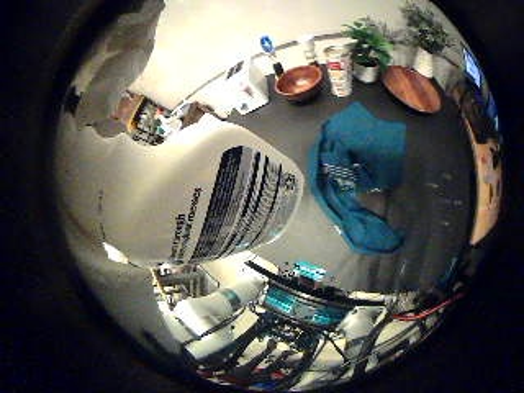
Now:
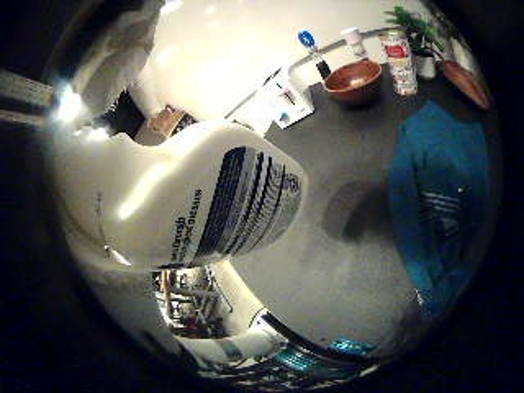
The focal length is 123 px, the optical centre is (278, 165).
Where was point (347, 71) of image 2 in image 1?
[296, 73]
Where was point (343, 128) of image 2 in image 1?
[287, 119]
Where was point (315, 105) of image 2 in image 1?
[269, 97]
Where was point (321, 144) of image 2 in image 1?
[271, 131]
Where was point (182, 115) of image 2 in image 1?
[141, 100]
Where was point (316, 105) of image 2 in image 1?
[271, 97]
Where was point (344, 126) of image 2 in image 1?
[288, 118]
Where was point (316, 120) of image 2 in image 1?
[270, 110]
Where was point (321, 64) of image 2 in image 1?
[277, 65]
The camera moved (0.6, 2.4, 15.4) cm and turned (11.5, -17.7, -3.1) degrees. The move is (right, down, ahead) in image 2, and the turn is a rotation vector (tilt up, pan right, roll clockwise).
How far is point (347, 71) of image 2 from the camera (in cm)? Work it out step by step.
Match in image 1: (296, 73)
Lens distortion: too large to triangulate
Depth by eye ≈ 32.8 cm
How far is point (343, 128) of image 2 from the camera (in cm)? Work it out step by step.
Match in image 1: (287, 119)
Lens distortion: too large to triangulate
Depth by eye ≈ 32.7 cm
